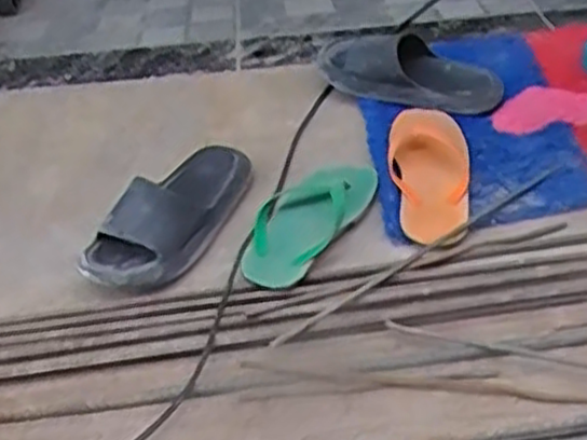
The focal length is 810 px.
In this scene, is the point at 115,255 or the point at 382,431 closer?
the point at 382,431

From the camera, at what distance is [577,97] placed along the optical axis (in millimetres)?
1157

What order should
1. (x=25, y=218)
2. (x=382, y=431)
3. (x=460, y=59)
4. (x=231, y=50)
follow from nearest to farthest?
1. (x=382, y=431)
2. (x=25, y=218)
3. (x=460, y=59)
4. (x=231, y=50)

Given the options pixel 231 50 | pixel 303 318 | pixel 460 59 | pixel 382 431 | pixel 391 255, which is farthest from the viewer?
pixel 231 50

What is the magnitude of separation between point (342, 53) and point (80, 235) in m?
0.465

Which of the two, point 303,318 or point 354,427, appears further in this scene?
point 303,318

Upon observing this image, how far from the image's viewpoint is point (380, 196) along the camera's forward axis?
1016 mm

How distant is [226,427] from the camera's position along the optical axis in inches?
30.19

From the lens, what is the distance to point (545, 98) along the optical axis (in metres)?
1.157

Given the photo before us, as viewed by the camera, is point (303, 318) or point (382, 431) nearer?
point (382, 431)

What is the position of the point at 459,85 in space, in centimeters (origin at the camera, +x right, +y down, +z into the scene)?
(24.1, -19.6, 116.7)

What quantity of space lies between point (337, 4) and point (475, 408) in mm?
1015

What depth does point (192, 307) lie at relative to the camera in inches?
35.86

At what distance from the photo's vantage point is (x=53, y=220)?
107.4 centimetres

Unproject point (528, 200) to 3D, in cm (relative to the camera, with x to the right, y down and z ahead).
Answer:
(29.7, -2.5, 100.9)

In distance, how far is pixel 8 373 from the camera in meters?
0.864

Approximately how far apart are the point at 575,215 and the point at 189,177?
0.492m

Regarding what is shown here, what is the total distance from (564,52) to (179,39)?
0.704 m

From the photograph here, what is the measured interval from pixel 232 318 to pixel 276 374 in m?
0.098

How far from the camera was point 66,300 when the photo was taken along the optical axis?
36.95 inches

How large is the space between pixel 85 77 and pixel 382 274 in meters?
0.716

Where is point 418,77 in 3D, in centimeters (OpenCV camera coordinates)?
(18.3, -20.9, 117.5)

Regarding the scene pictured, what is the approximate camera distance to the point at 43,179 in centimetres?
111.3
